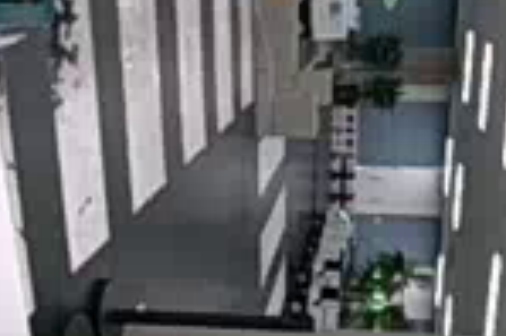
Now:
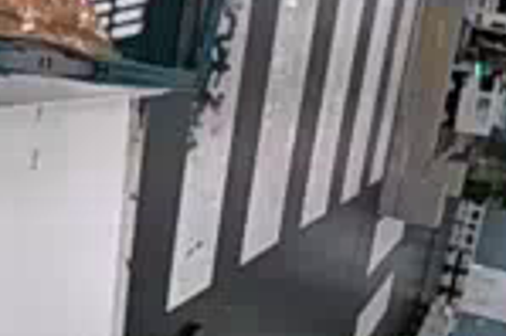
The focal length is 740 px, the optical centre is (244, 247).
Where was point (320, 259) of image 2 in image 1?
[211, 191]
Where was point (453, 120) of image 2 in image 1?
[309, 30]
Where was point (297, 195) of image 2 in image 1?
[174, 133]
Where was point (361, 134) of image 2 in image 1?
[223, 61]
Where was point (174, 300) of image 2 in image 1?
[77, 260]
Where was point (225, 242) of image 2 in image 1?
[114, 193]
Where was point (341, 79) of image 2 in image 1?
[191, 9]
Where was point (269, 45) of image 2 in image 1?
out of view
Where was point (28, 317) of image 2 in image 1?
out of view
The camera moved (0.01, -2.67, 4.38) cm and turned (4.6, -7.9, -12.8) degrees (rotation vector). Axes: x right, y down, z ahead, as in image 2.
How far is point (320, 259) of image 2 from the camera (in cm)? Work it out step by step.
Match in image 1: (211, 191)
Lens distortion: small
Without the rotation = (211, 191) rotated by (-4.6, 7.9, 12.8) degrees = (319, 255)
Disparity in y = 255 - 259 = -4 px, too small to triangulate
Estimated depth ~ 501.4 cm
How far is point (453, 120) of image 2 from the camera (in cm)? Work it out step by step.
Match in image 1: (309, 30)
Lens distortion: small
Without the rotation = (309, 30) rotated by (-4.6, 7.9, 12.8) degrees = (451, 119)
Disparity in x = 451 - 453 = -2 px, too small to triangulate
Estimated depth ~ 887.6 cm
